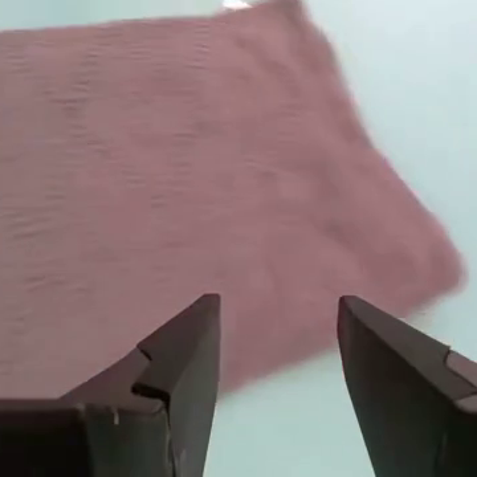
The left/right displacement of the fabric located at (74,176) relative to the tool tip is 10.8 cm to the left.
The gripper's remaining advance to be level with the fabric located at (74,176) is 15.7 cm.
